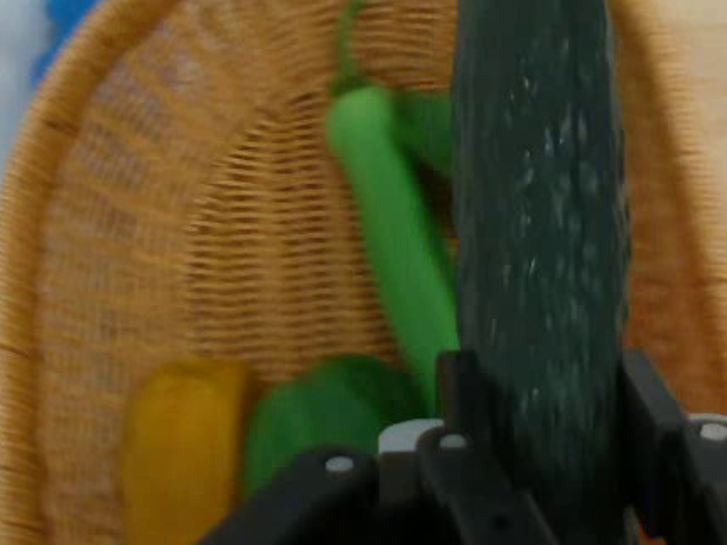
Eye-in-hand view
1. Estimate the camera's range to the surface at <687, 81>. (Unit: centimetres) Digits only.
33.7
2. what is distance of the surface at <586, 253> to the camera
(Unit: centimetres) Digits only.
17.3
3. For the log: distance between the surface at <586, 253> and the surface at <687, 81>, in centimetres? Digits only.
18.8
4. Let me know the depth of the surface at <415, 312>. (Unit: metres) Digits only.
0.380
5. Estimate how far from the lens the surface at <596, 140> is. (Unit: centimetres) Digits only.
17.4
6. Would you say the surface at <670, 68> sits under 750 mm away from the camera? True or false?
True.
